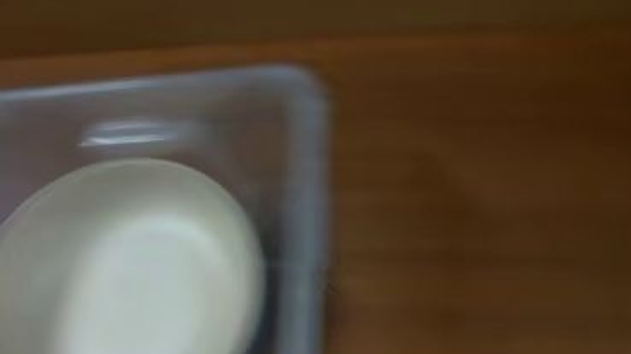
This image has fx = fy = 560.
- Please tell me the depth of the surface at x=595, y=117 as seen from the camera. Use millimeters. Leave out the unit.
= 446
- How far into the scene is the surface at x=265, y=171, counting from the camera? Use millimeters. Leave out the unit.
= 447
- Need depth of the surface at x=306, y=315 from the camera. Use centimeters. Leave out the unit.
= 40.8
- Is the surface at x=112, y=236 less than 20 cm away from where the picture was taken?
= no
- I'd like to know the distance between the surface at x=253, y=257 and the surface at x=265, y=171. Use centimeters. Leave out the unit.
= 8.7
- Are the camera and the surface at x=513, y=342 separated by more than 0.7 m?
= no
